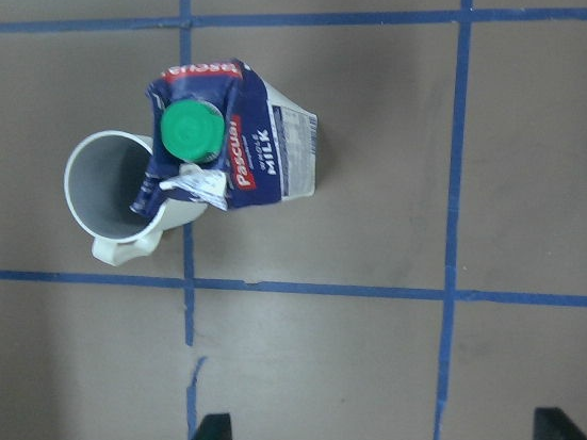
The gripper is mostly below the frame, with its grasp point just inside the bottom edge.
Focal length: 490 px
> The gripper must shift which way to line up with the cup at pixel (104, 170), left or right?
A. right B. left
B
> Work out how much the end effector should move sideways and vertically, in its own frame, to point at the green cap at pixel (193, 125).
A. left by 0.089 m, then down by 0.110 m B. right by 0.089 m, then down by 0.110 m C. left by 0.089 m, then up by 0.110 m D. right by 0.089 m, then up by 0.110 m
C
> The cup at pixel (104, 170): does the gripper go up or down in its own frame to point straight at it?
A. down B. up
B
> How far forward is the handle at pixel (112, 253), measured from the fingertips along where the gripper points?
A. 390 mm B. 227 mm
B
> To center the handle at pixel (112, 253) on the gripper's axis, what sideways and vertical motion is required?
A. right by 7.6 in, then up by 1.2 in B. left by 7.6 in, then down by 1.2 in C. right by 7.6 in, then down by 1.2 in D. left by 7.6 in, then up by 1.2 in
D
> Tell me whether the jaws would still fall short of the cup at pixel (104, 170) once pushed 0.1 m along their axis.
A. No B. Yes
B
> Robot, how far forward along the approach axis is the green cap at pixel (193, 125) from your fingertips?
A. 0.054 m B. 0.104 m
B
